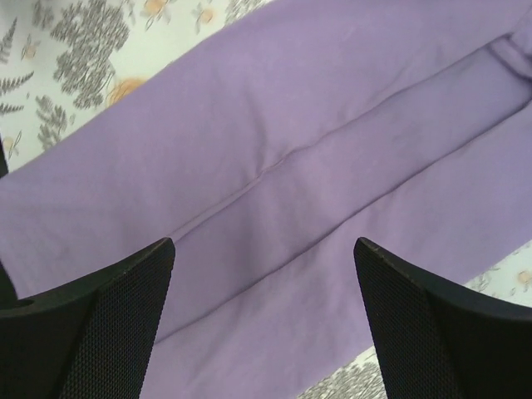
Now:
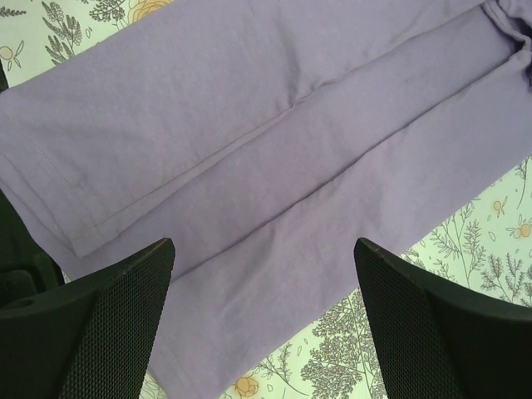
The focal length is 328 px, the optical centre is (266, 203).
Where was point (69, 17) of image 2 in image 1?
[57, 107]
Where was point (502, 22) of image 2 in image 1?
[516, 62]
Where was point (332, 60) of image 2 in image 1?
[305, 124]
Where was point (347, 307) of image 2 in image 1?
[330, 388]
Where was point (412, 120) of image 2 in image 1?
[403, 182]
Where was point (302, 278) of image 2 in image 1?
[276, 354]
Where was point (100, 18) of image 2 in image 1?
[82, 106]
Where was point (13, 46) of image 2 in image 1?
[13, 137]
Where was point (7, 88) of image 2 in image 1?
[7, 174]
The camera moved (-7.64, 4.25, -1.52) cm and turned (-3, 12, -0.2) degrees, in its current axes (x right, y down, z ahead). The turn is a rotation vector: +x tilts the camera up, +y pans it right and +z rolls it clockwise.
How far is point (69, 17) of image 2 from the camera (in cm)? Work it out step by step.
Match in image 1: (57, 107)
Lens distortion: small
Corrected for the turn = (57, 107) rotated by (3, -12, 0.2) degrees = (-62, 67)
Parallax in x = -62 - 69 = -131 px
Pixels from centre = -62 - 266 = -328 px
Depth = (focal length * move right - pixels from centre * move ahead) / parallax = (328 * (-7.64) - (-328) * (-1.52)) / (-131) = (-2505.92 - 498.56) / (-131) = -3004.48 / (-131) = 22.9 cm
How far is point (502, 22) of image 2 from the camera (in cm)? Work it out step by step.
Match in image 1: (516, 62)
Lens distortion: small
Corrected for the turn = (516, 62) rotated by (3, -12, 0.2) degrees = (426, 61)
Parallax in x = 426 - 502 = -76 px
Pixels from centre = 426 - 266 = 160 px
Depth = (focal length * move right - pixels from centre * move ahead) / parallax = (328 * (-7.64) - 160 * (-1.52)) / (-76) = (-2505.92 - (-243.2)) / (-76) = -2262.72 / (-76) = 29.8 cm
